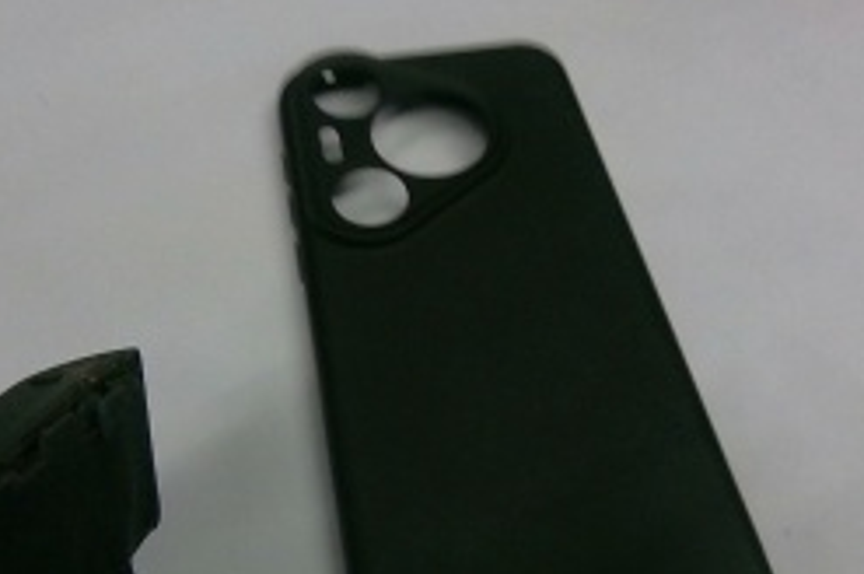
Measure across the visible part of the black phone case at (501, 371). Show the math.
Physical size ≈ 7.6 cm
Edges: (327, 414), (673, 329)
Size in the image = √((673 − 327)² + (414 − 329)²) = 356 px
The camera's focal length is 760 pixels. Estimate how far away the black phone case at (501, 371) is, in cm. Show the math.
Depth = focal length × physical size / size in the image = 760 × 7.6 / 356 = 16.2 cm
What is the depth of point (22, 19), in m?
0.219
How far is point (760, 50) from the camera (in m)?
0.227
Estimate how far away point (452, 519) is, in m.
0.142
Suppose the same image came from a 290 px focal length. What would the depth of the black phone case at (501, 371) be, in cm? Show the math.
Depth = focal length × physical size / size in the image = 290 × 7.6 / 356 = 6.2 cm
